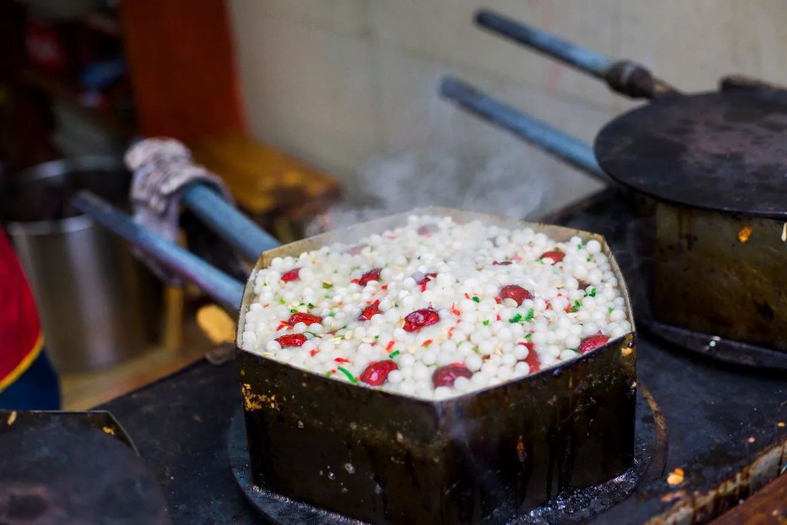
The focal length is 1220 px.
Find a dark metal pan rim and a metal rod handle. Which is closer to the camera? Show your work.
Dark metal pan rim: pixel (478, 392), depth ≈ 85.9 cm
Metal rod handle: pixel (579, 56), depth ≈ 134.1 cm
Compare the depths: 85.9 < 134.1
Answer: dark metal pan rim
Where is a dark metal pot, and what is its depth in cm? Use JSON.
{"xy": [409, 430], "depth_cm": 87.2}
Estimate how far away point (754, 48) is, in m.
1.443
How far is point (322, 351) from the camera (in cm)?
93.2
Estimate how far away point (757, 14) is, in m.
1.424
